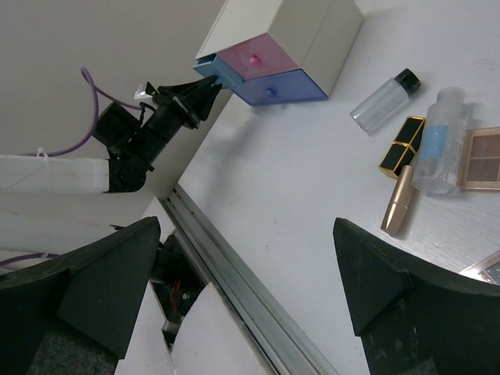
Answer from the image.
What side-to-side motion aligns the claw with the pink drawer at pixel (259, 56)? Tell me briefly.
Best guess: 0.7 cm right.
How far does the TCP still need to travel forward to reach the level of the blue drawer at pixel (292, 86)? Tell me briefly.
About 38.9 cm along the axis.
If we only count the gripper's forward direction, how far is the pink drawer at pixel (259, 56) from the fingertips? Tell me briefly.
Roughly 38.9 cm ahead of the tips.
